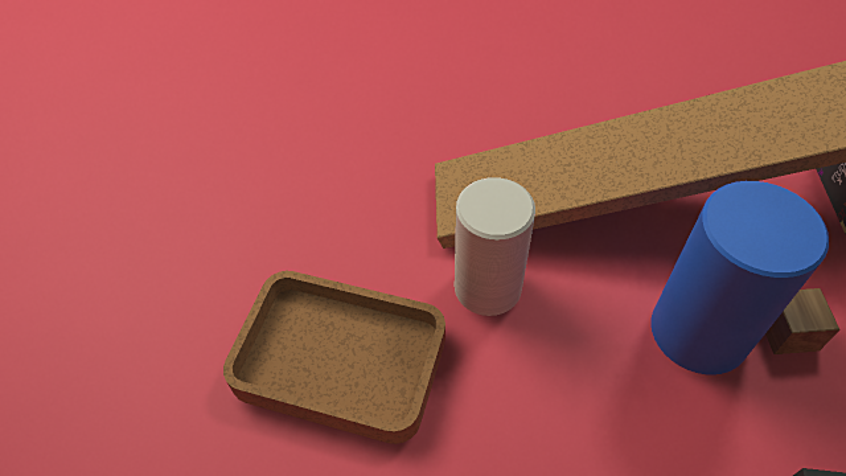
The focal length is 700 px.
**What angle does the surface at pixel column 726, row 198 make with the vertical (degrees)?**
90

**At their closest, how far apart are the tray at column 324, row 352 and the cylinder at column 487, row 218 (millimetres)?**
15

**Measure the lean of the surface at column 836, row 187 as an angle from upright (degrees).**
0

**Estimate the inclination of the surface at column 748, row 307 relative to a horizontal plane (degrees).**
90

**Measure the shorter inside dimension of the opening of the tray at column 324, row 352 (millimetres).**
54

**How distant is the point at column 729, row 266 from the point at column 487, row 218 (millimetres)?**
93

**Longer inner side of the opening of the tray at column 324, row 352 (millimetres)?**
81

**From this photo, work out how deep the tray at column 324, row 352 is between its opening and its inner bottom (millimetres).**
11

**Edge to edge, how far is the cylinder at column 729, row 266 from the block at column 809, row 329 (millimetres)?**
7

